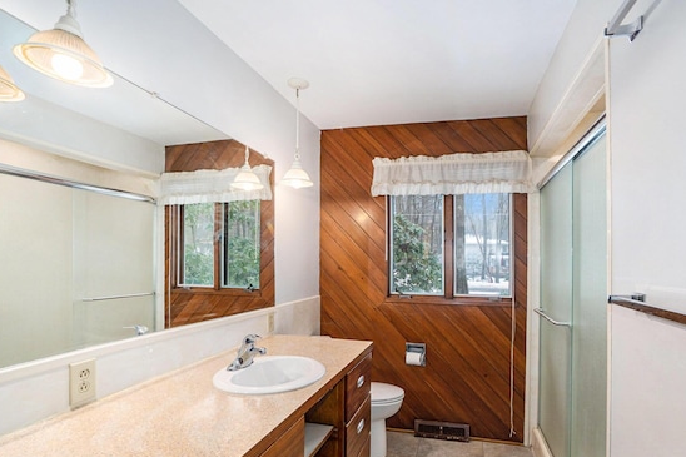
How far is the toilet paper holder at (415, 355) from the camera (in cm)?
255.3
